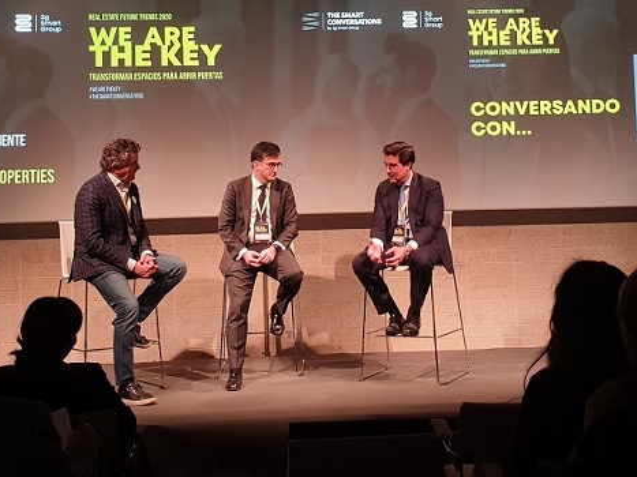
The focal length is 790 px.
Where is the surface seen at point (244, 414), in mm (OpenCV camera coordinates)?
(-322, 774, 3457)

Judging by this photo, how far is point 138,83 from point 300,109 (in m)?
1.06

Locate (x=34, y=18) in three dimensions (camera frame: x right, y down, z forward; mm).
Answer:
(-1841, -1429, 5138)

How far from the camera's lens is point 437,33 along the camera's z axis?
205 inches

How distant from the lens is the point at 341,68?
203 inches

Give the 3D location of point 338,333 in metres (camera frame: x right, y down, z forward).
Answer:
(0.14, 0.66, 5.46)

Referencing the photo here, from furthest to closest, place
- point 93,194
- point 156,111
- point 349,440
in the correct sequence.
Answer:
point 156,111, point 93,194, point 349,440

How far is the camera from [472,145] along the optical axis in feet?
17.0

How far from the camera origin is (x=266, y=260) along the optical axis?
4.32m

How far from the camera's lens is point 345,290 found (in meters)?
5.48

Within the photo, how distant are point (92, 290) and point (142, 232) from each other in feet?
4.07

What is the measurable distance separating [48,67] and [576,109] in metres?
3.47

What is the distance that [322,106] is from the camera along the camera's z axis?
5.15 meters

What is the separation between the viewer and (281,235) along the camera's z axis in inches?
177

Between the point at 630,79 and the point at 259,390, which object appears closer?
the point at 259,390

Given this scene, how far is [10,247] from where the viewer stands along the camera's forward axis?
5387 mm

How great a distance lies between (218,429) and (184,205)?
7.43 ft

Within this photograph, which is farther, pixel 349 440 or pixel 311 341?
pixel 311 341

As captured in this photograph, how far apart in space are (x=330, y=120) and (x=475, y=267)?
147cm

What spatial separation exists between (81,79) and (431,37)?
7.56 feet

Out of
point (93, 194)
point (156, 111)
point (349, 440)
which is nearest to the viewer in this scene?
point (349, 440)

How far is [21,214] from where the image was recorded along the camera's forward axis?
5.06m
